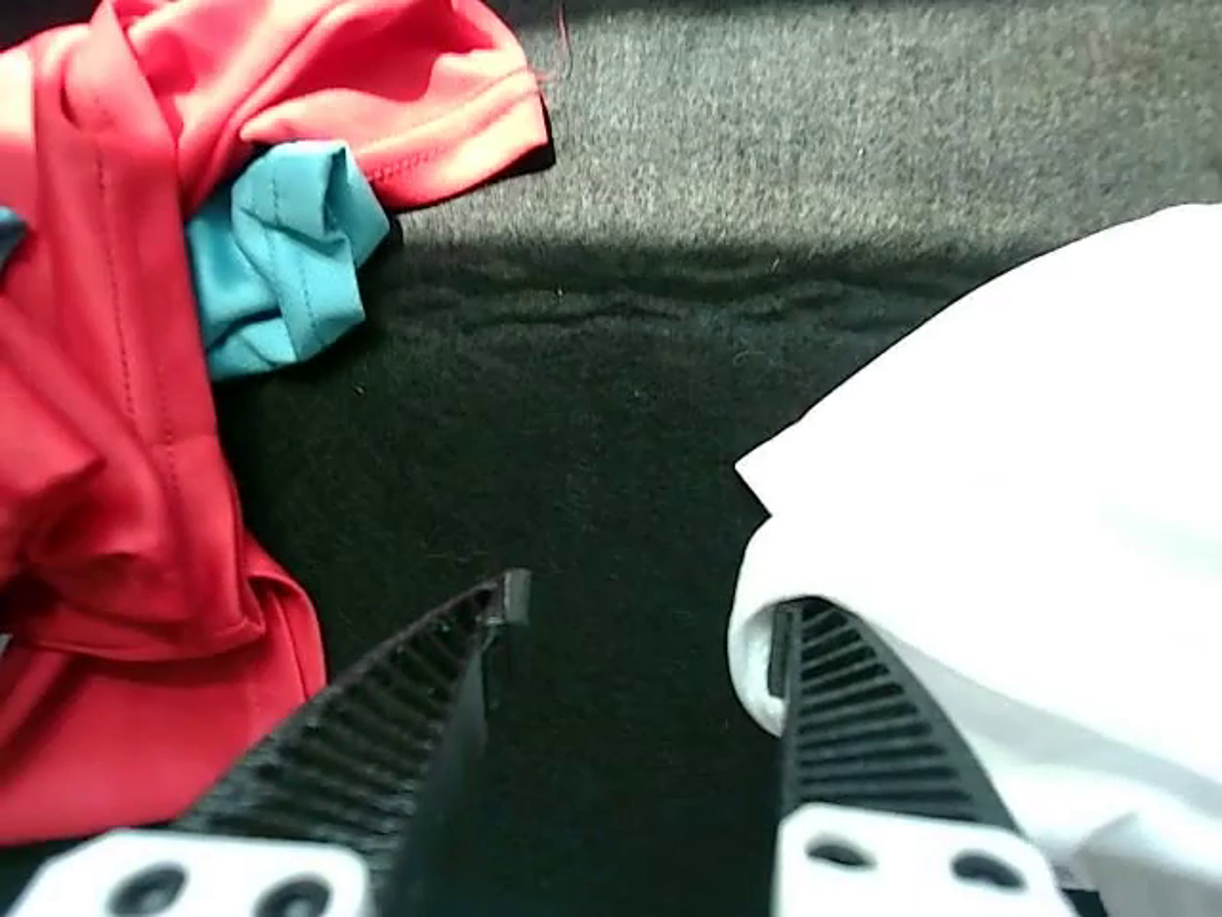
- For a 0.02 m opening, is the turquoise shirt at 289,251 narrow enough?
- No
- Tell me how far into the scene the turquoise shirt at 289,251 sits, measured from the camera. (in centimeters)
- Close to 20.6 cm.
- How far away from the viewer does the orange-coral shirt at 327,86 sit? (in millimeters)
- It's 208 mm away.
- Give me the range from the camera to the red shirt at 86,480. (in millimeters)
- Around 160 mm.
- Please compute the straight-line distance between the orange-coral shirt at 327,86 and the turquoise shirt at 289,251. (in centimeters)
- Approximately 4.0 cm.
